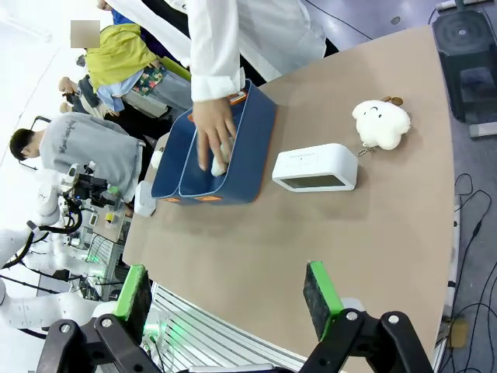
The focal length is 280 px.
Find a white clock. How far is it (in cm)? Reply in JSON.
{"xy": [324, 167], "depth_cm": 39.1}
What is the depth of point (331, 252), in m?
0.419
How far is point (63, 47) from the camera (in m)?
4.719
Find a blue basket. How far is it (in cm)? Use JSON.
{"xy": [238, 186], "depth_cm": 55.4}
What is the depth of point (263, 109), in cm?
60.7
